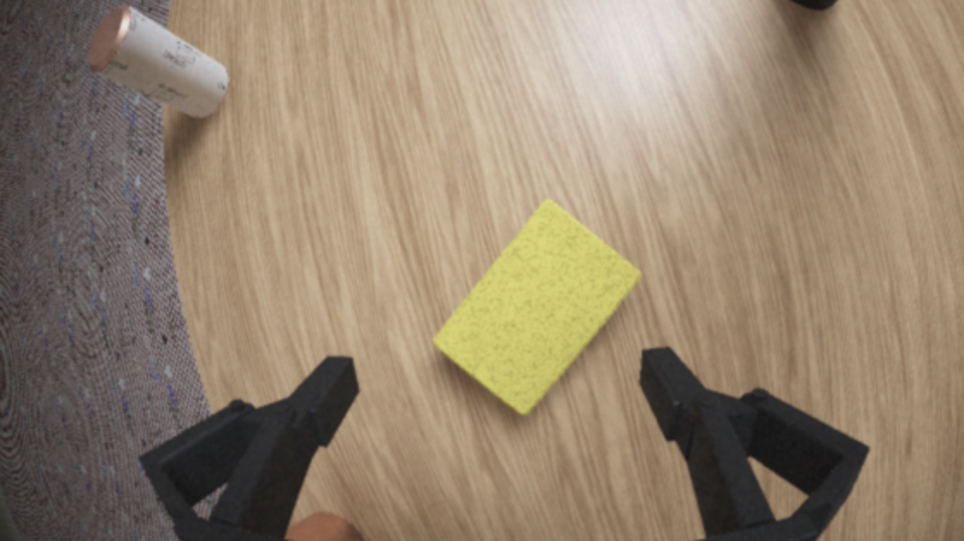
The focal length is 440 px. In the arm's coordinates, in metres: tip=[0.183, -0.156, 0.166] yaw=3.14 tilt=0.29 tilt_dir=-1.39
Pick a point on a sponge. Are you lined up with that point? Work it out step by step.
Sponge: pixel (537, 307)
Going straight down, the gripper lands at: (519, 325)
Error right in the picture ~ 0.011 m
Error up in the picture ~ 0.010 m
Picture right, in the arm's axes = (cos(yaw), sin(yaw)) = (cos(3.14), sin(3.14)) = (-1.000, 0.002)
Picture up, in the arm's axes = (-sin(yaw), cos(yaw)) = (-0.002, -1.000)
Move = error right * picture right + error up * picture up = 0.011 * (-1.000, 0.002) + 0.010 * (-0.002, -1.000) = (-0.011, -0.010) m
Target = tip + move = (0.183, -0.156) + (-0.011, -0.010) = (0.172, -0.166) m
Distance to move = sqrt((-0.011)**2 + (-0.010)**2) = 0.015 m
Lined up (within 0.02 m)? 0.015 < 0.02, so yes
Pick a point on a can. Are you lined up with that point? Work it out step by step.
Can: pixel (156, 62)
Going straight down, the gripper lands at: (519, 325)
Error right in the picture ~ -0.258 m
Error up in the picture ~ 0.188 m
Picture right, in the arm's axes = (cos(yaw), sin(yaw)) = (cos(3.14), sin(3.14)) = (-1.000, 0.002)
Picture up, in the arm's axes = (-sin(yaw), cos(yaw)) = (-0.002, -1.000)
Move = error right * picture right + error up * picture up = -0.258 * (-1.000, 0.002) + 0.188 * (-0.002, -1.000) = (0.258, -0.189) m
Target = tip + move = (0.183, -0.156) + (0.258, -0.189) = (0.441, -0.345) m
Distance to move = sqrt(0.258**2 + (-0.189)**2) = 0.320 m
Lined up (within 0.02 m)? 0.320 >= 0.02, so no
